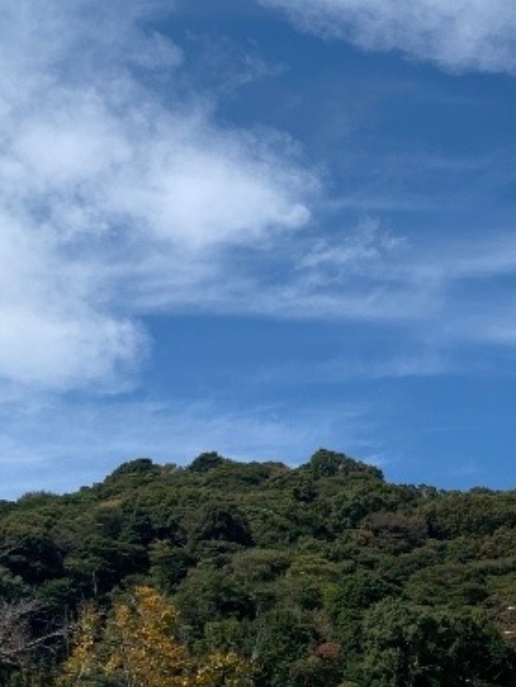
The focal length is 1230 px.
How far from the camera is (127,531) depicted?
68403mm

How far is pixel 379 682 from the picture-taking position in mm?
49310

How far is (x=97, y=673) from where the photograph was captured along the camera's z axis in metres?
35.0

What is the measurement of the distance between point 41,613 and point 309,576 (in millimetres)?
12990

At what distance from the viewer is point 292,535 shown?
73560 mm

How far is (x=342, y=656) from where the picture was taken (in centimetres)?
5209

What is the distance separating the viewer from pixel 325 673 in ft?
165

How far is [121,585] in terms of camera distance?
61622 millimetres

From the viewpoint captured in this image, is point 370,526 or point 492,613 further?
point 370,526

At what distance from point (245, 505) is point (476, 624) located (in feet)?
81.3

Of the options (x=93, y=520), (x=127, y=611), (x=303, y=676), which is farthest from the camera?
(x=93, y=520)

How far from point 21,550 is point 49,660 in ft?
45.4

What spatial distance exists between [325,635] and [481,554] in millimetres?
20658

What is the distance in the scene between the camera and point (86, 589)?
203ft

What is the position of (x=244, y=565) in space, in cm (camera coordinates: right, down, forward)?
(-58, 1094, 6306)

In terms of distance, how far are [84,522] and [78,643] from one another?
41938 mm

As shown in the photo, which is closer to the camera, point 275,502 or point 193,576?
point 193,576

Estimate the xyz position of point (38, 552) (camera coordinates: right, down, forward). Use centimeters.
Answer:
(-1072, 1020, 6382)

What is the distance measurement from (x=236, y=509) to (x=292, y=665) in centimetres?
2396

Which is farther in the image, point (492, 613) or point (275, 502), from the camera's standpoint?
point (275, 502)

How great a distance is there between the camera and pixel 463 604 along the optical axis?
2361 inches

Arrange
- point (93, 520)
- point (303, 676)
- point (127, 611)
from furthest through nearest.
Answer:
point (93, 520)
point (303, 676)
point (127, 611)

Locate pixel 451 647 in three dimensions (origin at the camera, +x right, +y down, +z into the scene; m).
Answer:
(7.95, 12.31, 51.10)
